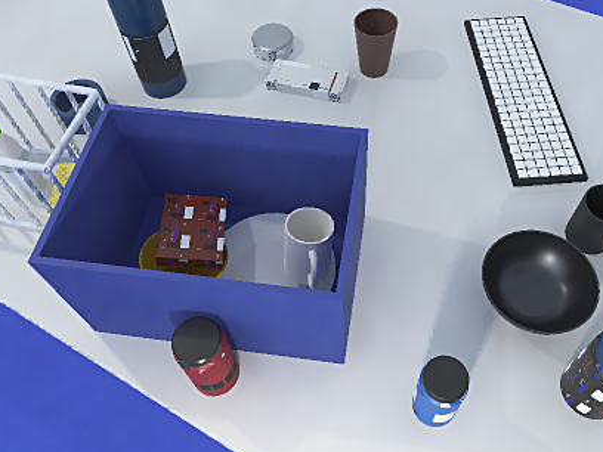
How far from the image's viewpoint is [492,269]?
87.7 centimetres

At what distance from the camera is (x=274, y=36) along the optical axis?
1179 mm

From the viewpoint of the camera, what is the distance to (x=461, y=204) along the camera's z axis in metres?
0.974

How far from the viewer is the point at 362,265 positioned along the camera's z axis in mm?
927

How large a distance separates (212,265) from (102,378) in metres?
1.015

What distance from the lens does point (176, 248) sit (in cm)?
86.8

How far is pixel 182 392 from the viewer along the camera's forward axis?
84.1 cm

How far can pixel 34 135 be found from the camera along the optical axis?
112.3cm

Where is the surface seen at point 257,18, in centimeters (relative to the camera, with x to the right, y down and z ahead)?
(-9.5, -45.5, 126.6)

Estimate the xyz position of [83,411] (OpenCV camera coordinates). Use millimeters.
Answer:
(-604, 515, 1667)

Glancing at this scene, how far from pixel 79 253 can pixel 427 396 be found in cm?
49.8

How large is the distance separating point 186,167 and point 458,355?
1.666ft

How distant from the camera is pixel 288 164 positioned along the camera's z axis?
2.877 feet

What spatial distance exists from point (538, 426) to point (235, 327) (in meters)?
0.434

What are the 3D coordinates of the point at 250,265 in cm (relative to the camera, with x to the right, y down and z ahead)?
(-8.1, 6.2, 93.4)

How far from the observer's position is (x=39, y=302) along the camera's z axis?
3.066 feet

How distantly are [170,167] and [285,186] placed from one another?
0.614ft
